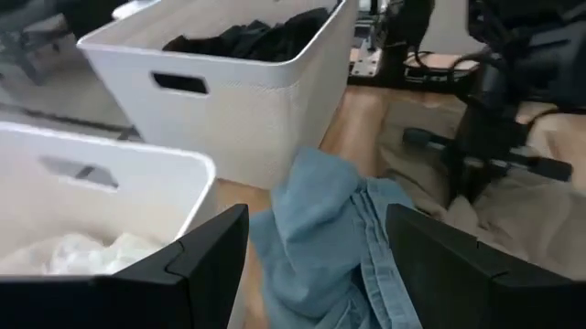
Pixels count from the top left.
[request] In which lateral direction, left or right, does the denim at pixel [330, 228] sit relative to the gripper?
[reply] right
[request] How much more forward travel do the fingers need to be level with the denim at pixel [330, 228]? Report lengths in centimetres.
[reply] 19.3
